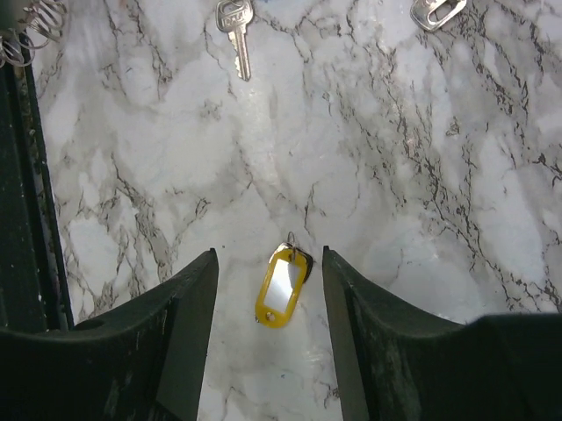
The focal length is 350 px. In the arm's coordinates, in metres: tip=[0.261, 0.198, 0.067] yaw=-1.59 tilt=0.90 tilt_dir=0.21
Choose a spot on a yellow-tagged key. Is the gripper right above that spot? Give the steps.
Yellow-tagged key: at (290, 267)
Spot straight below the gripper: (298, 245)
Gap right in the image ≈ -0.005 m
Gap up in the image ≈ -0.012 m
Image right, in the arm's axes = (cos(yaw), sin(yaw)) = (cos(-1.59), sin(-1.59)) = (-0.019, -1.000)
Image up, in the arm's axes = (-sin(yaw), cos(yaw)) = (1.000, -0.019)
Move = gap right × image right + gap up × image up = -0.005 × (-0.019, -1.000) + (-0.012) × (1.000, -0.019) = (-0.012, 0.005) m
Target = tip + move = (0.261, 0.198) + (-0.012, 0.005) = (0.249, 0.203) m
Distance to move = √((-0.012)² + 0.005²) = 0.013 m
Lined up (within 0.02 m)? 0.013 < 0.02, so yes
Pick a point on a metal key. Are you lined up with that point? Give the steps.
Metal key: at (233, 21)
Spot straight below the gripper: (298, 245)
Gap right in the image ≈ -0.040 m
Gap up in the image ≈ 0.138 m
Image right, in the arm's axes = (cos(yaw), sin(yaw)) = (cos(-1.59), sin(-1.59)) = (-0.019, -1.000)
Image up, in the arm's axes = (-sin(yaw), cos(yaw)) = (1.000, -0.019)
Move = gap right × image right + gap up × image up = -0.040 × (-0.019, -1.000) + 0.138 × (1.000, -0.019) = (0.139, 0.037) m
Target = tip + move = (0.261, 0.198) + (0.139, 0.037) = (0.400, 0.235) m
Distance to move = √(0.139² + 0.037²) = 0.144 m
Lined up (within 0.02 m)? 0.144 ≥ 0.02, so no
